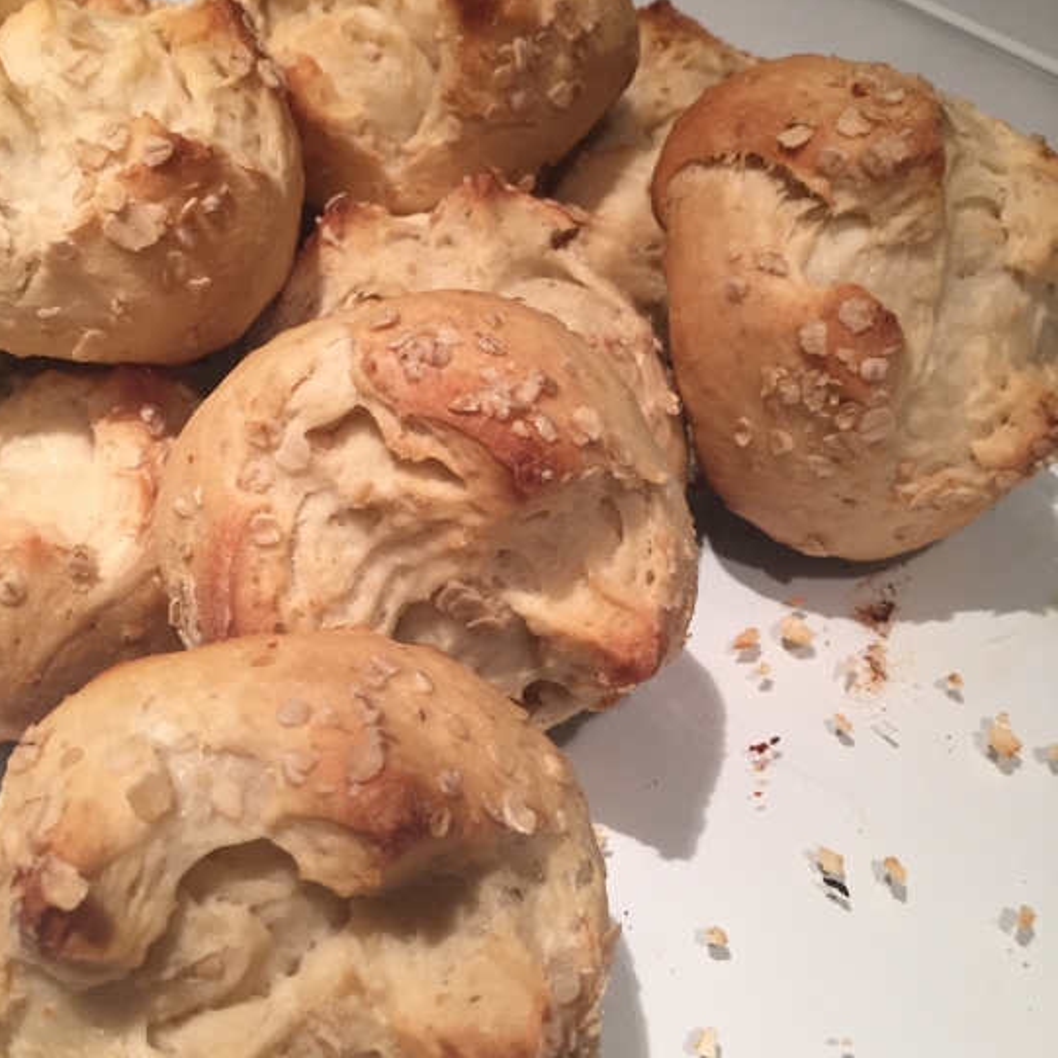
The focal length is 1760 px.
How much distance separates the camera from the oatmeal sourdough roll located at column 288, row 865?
0.256 metres.
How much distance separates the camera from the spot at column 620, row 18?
0.357 metres.
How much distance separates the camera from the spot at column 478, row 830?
0.254 metres.
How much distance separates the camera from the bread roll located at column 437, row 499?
0.285 metres.
